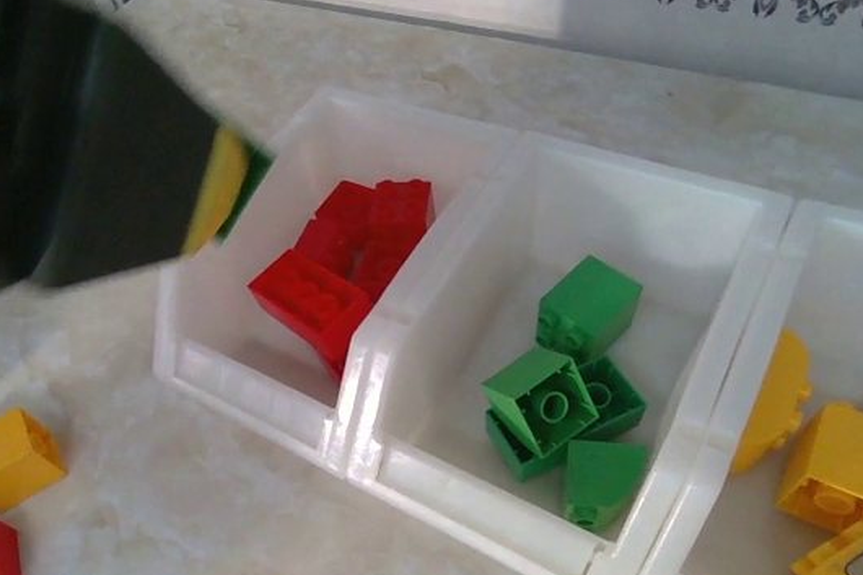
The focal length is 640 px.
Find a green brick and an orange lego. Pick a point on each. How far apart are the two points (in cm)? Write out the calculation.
Green brick: pixel (587, 311), depth: about 30.0 cm
Orange lego: pixel (7, 461), depth: about 31.3 cm
Offset across the image: about 28.9 cm
Depth offset = 31.3 - 30.0 = 1.3 cm
Distance = sqrt(offset across the image^2 + depth offset^2) = sqrt(28.9^2 + 1.3^2) = 28.9 cm
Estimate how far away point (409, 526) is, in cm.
29.5
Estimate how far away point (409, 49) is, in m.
0.502
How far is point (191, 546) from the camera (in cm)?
30.7
